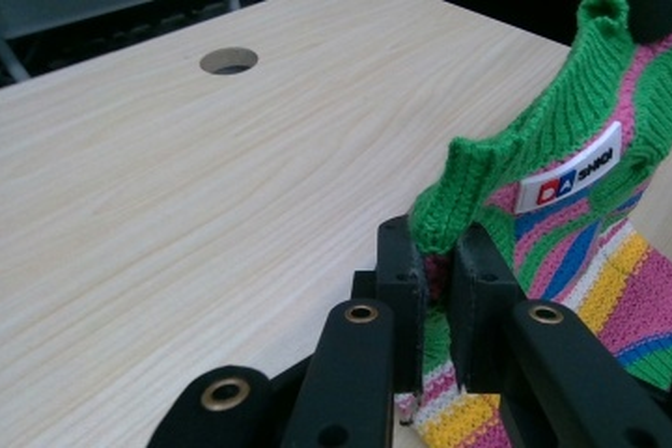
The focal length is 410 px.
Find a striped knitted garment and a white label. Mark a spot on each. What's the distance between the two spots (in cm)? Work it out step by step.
Striped knitted garment: at (667, 325), depth ≈ 19.3 cm
White label: at (555, 183), depth ≈ 10.0 cm
Difference in the image plane ≈ 10.9 cm
Depth difference = 19.3 − 10.0 = 9.3 cm
Straight-line distance = √(difference in the image plane² + depth difference²) = √(10.9² + 9.3²) = 14.3 cm
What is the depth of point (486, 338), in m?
0.081
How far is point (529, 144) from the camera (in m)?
0.092
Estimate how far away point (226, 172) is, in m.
0.264
